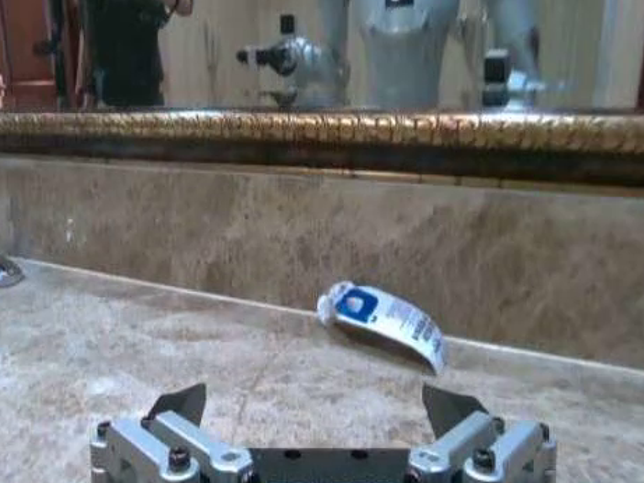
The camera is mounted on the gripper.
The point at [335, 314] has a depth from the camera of 48.4 centimetres.
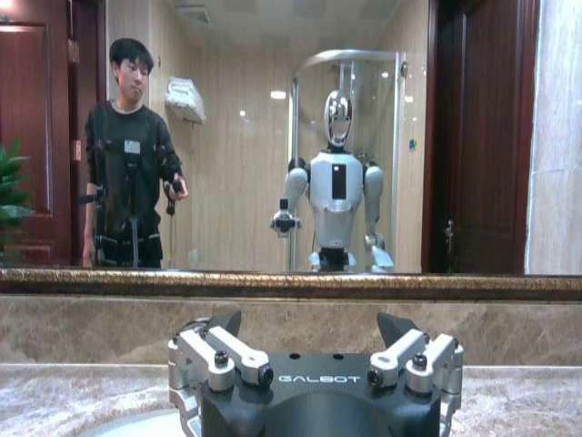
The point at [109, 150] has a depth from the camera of 125.1 centimetres.
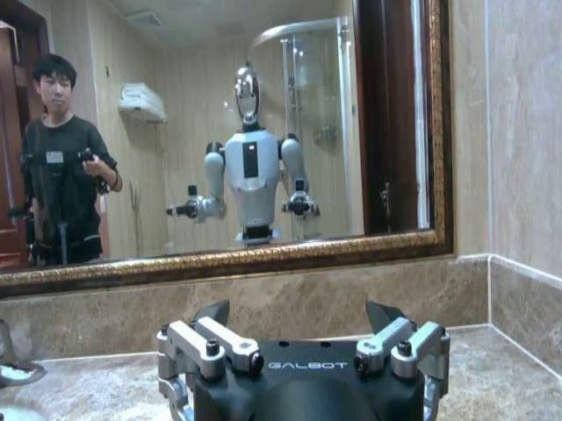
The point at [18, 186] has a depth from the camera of 190.4 centimetres.
